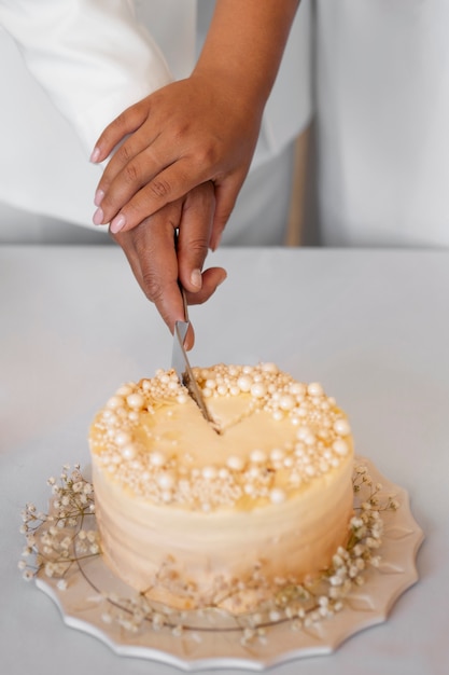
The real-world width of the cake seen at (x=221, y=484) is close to 19.6 centimetres.
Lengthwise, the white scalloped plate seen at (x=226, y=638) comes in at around 26.4 centimetres.
